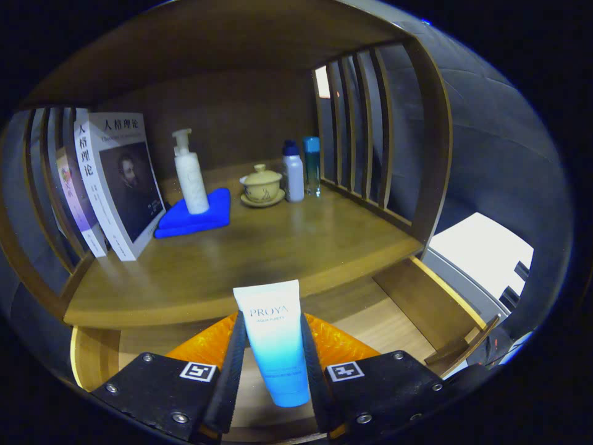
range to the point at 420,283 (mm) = 234
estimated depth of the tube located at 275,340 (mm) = 118
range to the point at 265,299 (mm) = 123
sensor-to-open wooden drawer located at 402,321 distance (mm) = 250
